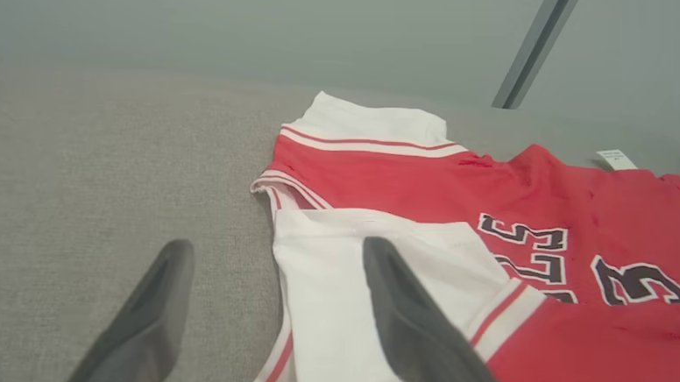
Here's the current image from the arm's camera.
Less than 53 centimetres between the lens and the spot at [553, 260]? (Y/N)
Y.

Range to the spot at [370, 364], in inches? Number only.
7

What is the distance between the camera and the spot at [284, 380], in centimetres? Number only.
18

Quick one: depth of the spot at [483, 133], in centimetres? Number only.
44

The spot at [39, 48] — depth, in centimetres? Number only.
65

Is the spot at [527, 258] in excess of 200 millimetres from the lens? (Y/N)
Y.

